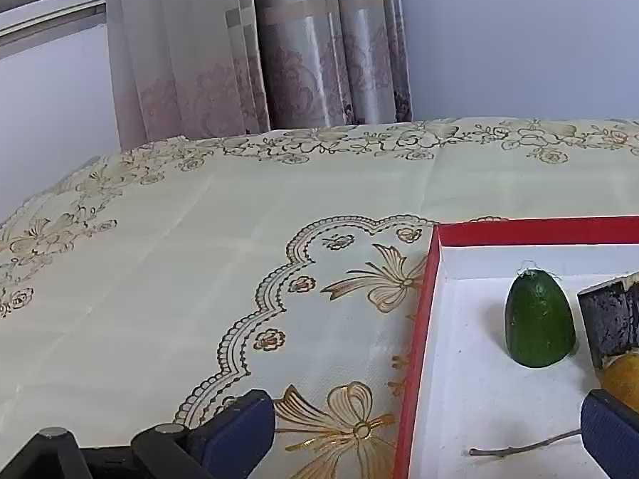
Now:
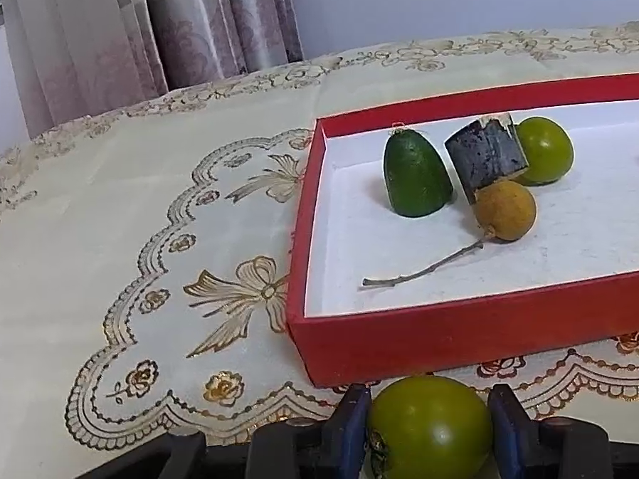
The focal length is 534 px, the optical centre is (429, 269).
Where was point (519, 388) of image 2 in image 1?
out of view
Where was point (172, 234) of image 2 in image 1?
[259, 324]
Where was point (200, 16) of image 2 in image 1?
[311, 50]
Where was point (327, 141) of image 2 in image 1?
[443, 252]
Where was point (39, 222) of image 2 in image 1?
[115, 265]
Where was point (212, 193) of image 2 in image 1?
[307, 279]
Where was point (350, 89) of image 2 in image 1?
[466, 173]
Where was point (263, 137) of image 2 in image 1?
[369, 217]
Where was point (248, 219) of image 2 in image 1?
[346, 329]
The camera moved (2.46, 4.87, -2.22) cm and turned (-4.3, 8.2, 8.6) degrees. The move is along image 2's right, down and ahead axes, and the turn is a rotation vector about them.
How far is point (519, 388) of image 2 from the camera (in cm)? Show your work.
Same point in image 1: out of view, so can't triangulate
Depth by eye: about 18.2 cm
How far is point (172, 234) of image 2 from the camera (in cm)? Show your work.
Same point in image 1: (259, 324)
Lens distortion: too large to triangulate
Depth by eye: about 29.6 cm
